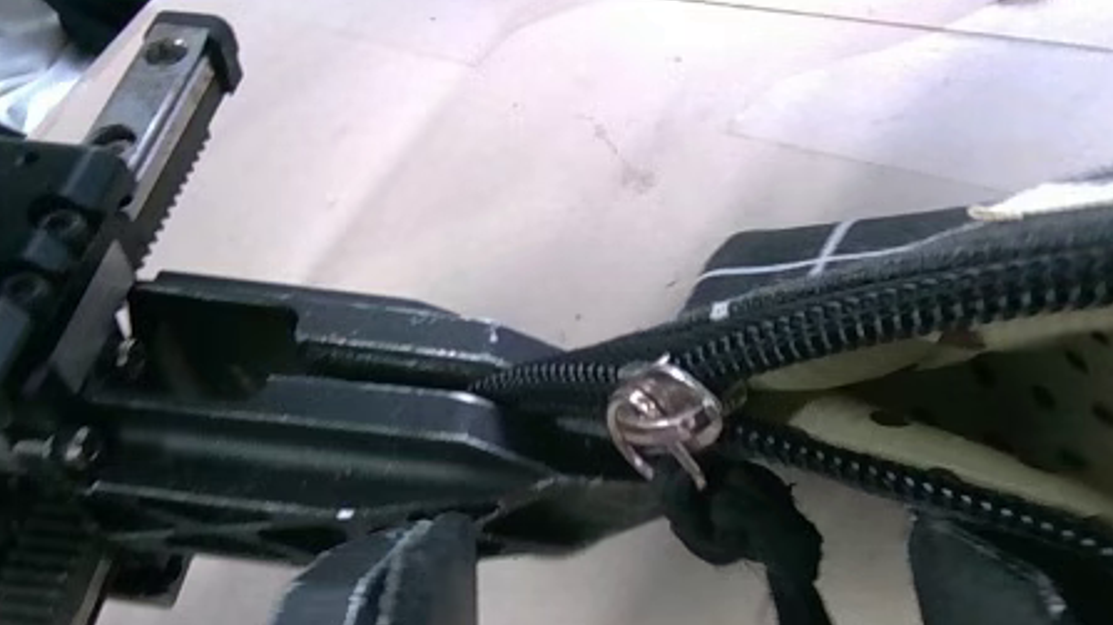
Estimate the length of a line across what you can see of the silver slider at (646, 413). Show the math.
True size ~ 1.1 cm
Endpoints: (608, 402), (718, 435)
Size in pixels = sqrt((718 - 608)**2 + (435 - 402)**2) = 115 px
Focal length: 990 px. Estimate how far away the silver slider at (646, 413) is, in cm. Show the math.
Depth = focal length * true size / size in pixels = 990 * 1.1 / 115 = 9.5 cm
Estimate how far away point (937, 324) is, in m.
0.072
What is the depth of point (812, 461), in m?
0.089
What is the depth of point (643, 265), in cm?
22.1
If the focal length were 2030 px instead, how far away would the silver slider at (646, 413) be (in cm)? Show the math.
Depth = focal length * true size / size in pixels = 2030 * 1.1 / 115 = 19.4 cm
